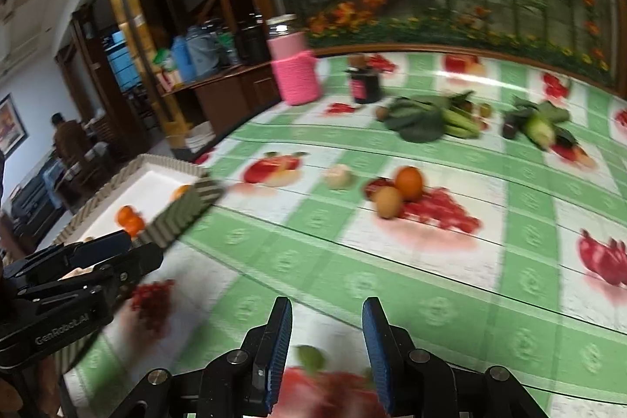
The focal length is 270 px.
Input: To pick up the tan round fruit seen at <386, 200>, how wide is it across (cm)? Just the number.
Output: 2.5
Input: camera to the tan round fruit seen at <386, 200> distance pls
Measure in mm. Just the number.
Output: 217
